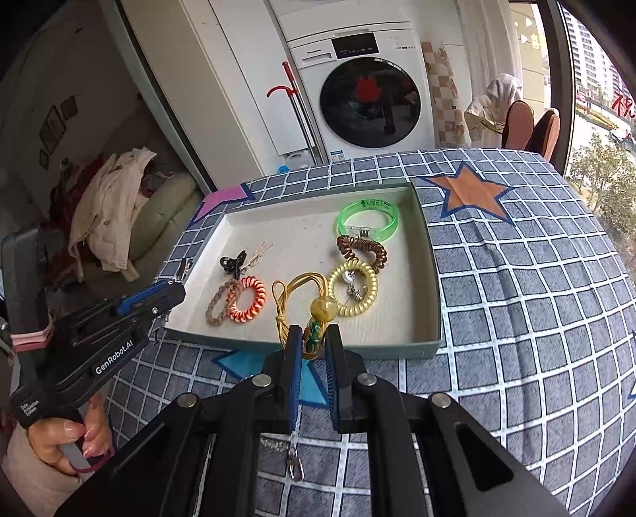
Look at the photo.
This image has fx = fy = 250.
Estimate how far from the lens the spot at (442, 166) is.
It's 33.8 centimeters away.
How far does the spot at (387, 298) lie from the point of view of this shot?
About 22.5 centimeters.
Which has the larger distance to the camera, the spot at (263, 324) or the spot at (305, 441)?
I'd go with the spot at (263, 324).
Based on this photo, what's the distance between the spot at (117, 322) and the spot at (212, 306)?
That's roughly 17.5 centimeters.
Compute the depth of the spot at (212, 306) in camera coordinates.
I'd estimate 28.5 centimeters.
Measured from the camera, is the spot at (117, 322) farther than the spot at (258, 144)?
No
